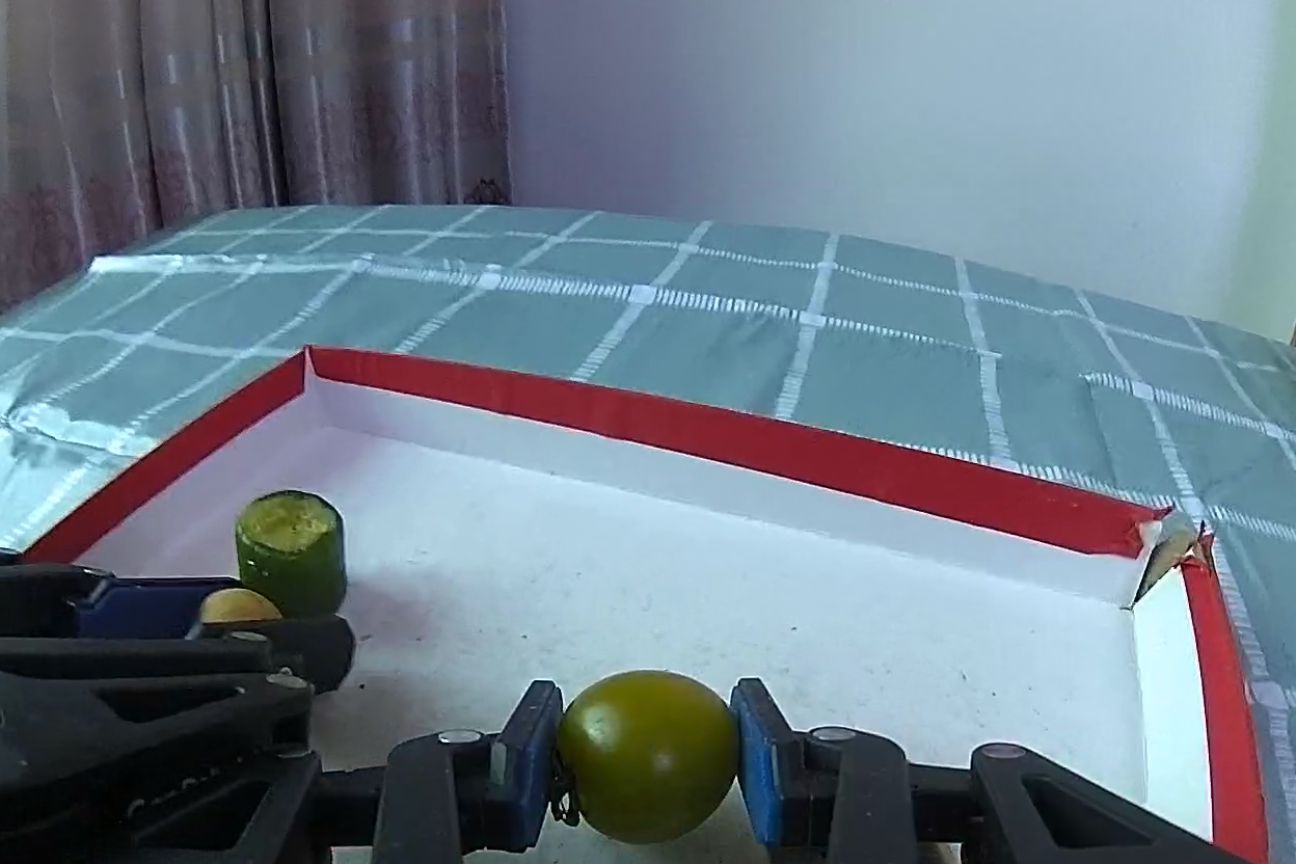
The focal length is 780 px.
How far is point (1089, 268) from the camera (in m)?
0.83
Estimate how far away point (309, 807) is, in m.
0.08
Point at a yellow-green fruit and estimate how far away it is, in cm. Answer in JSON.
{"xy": [650, 748], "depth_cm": 11.6}
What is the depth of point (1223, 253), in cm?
70.8
